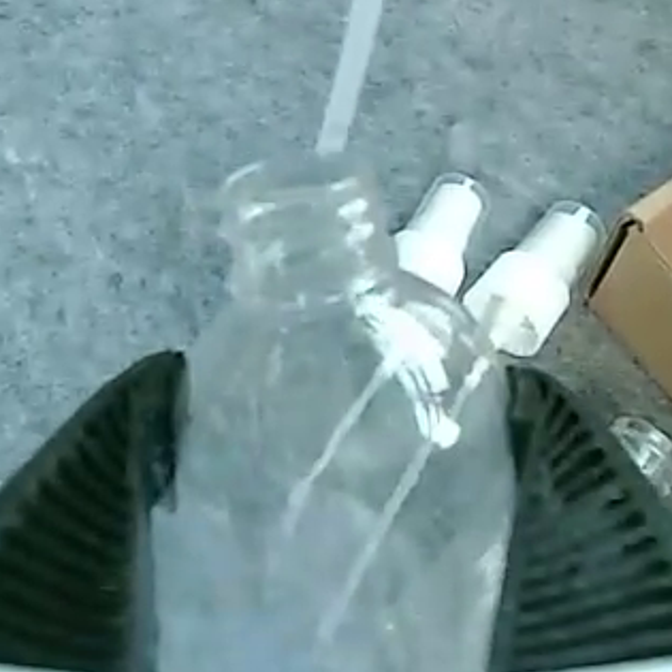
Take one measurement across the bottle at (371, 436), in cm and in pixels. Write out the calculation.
Actual size: about 4.0 cm
Edges: (184, 436), (506, 436)
Apparent size = 506 - 184 = 322 px
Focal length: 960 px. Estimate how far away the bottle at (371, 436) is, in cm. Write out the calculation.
Depth = focal length * actual size / apparent size = 960 * 4.0 / 322 = 11.9 cm
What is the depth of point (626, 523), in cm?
9.5
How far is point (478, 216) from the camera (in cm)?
27.0
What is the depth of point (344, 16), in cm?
31.1
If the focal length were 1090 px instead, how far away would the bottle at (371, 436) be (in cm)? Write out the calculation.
Depth = focal length * actual size / apparent size = 1090 * 4.0 / 322 = 13.5 cm
